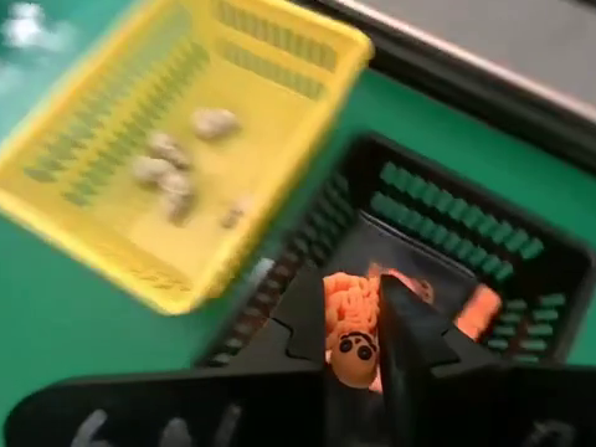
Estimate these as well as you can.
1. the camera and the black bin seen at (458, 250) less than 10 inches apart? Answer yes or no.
Yes
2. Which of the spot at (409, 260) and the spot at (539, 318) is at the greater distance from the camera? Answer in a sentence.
Depth comparison of the spot at (409, 260) and the spot at (539, 318): the farther is the spot at (409, 260).
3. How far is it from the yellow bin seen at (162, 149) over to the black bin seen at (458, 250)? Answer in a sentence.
The distance from the yellow bin seen at (162, 149) to the black bin seen at (458, 250) is 6.7 inches.
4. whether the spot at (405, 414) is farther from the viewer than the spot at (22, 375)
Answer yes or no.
No
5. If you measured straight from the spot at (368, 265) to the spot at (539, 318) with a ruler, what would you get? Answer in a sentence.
Measured point to point, the spot at (368, 265) and the spot at (539, 318) are 3.2 inches apart.
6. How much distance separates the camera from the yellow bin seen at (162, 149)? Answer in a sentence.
From where the picture was taken, the yellow bin seen at (162, 149) is about 9.0 inches away.
